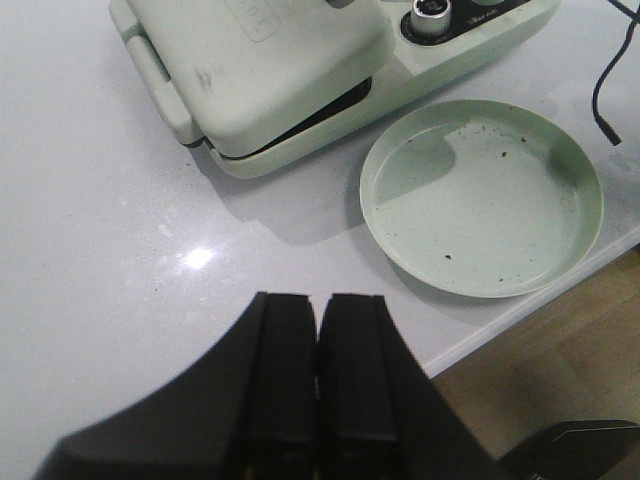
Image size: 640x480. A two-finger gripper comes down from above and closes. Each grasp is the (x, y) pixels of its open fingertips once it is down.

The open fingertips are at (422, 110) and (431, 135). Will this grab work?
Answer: Yes

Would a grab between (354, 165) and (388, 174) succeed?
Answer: Yes

